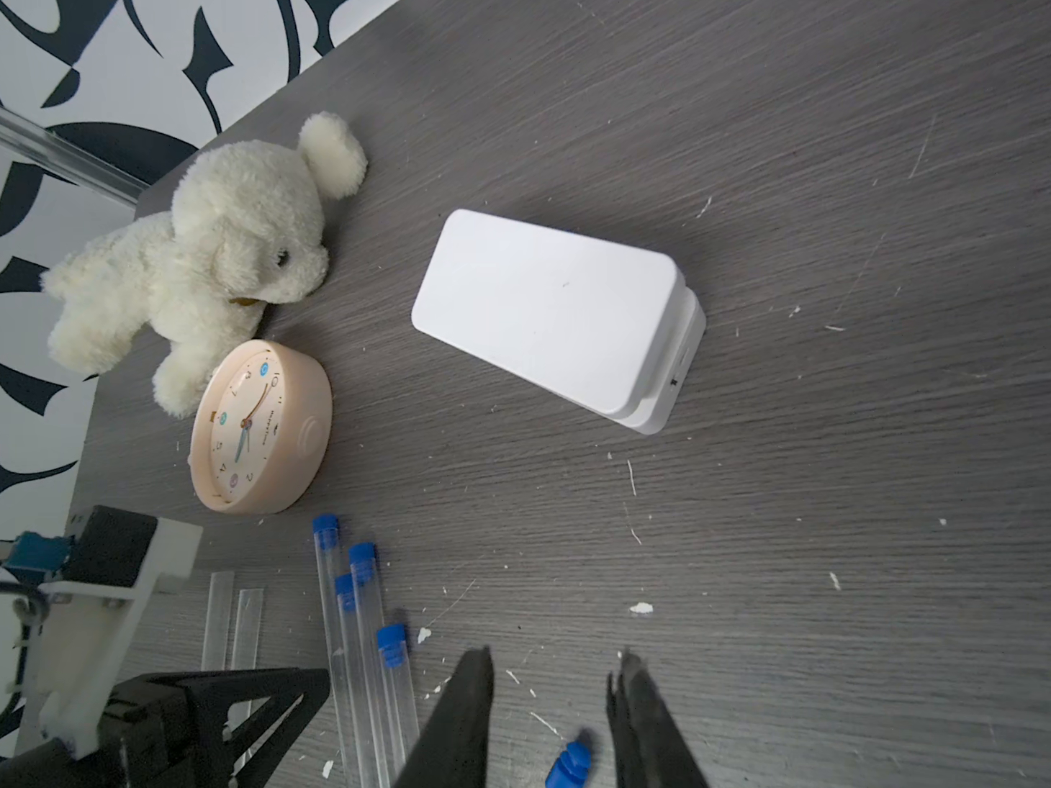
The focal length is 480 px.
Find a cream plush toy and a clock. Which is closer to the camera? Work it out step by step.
Cream plush toy: pixel (190, 270), depth ≈ 32.2 cm
Clock: pixel (262, 426), depth ≈ 35.6 cm
Comparison: 32.2 < 35.6
Answer: cream plush toy
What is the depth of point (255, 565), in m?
0.38
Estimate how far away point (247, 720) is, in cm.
24.4
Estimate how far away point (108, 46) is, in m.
0.54
